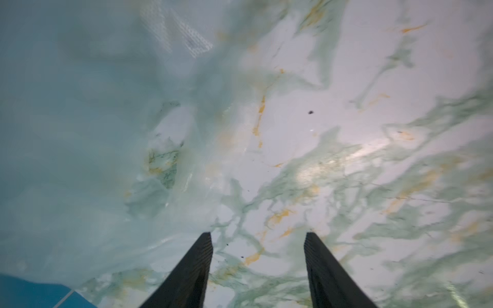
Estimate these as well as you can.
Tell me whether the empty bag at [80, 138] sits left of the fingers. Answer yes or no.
Yes
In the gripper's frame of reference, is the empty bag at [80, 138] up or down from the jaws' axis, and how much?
1.1 in up
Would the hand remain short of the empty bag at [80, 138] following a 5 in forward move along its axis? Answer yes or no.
No
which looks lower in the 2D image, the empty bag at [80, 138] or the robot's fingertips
The robot's fingertips
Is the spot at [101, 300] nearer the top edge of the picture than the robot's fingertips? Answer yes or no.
No
